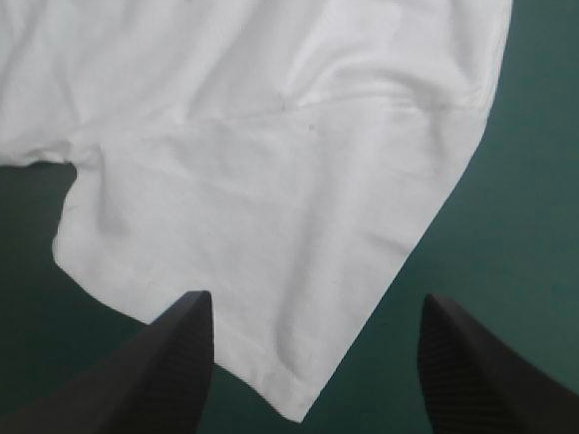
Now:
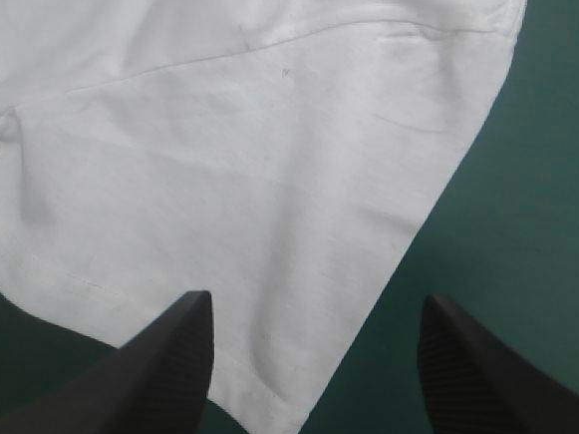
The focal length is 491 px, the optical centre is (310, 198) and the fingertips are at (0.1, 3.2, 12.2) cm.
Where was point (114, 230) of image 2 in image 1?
[171, 242]
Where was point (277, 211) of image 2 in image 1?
[300, 232]
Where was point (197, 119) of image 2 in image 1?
[242, 159]
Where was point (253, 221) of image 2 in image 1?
[281, 239]
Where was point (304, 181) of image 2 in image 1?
[323, 210]
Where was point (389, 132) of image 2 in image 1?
[390, 176]
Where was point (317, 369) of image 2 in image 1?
[327, 357]
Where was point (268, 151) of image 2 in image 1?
[296, 186]
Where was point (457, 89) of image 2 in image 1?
[443, 147]
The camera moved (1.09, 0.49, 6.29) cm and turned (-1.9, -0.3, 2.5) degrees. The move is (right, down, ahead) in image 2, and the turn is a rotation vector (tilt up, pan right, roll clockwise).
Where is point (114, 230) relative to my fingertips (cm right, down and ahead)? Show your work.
Same point in image 1: (171, 242)
Lens distortion: small
Corrected for the turn = (171, 242) rotated by (1.9, 0.3, -2.5) degrees = (176, 232)
Parallax in x = 176 - 114 = 62 px
Pixels from centre = 176 - 310 = -134 px
Depth = (focal length * move right - pixels from centre * move ahead) / parallax = (491 * 1.09 - (-134) * 6.29) / 62 = (535.19 - (-842.86)) / 62 = 1378.05 / 62 = 22.2 cm
Right of the camera = (x - centre x) * depth / focal length = (114 - 310) * 22.2 / 491 = -8.9 cm
Down from the camera = (y - centre y) * depth / focal length = (230 - 198) * 22.2 / 491 = 1.4 cm
From the fingertips = (right, down, depth) - fingertips = (-8.9, 1.4, 22.2) - (0.1, 3.2, 12.2) = (-9.0, -1.8, 10.0) cm
Between the fingers? no
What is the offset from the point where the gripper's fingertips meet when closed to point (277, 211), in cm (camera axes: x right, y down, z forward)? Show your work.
Same point in image 1: (300, 232)
Lens distortion: small
Corrected for the turn = (300, 232) rotated by (1.9, 0.3, -2.5) degrees = (304, 216)
Parallax in x = 304 - 277 = 27 px
Pixels from centre = 304 - 310 = -6 px
Depth = (focal length * move right - pixels from centre * move ahead) / parallax = (491 * 1.09 - (-6) * 6.29) / 27 = (535.19 - (-37.74)) / 27 = 572.93 / 27 = 21.2 cm
Right of the camera = (x - centre x) * depth / focal length = (277 - 310) * 21.2 / 491 = -1.4 cm
Down from the camera = (y - centre y) * depth / focal length = (211 - 198) * 21.2 / 491 = 0.6 cm
From the fingertips = (right, down, depth) - fingertips = (-1.4, 0.6, 21.2) - (0.1, 3.2, 12.2) = (-1.5, -2.6, 9.0) cm
Between the fingers? no
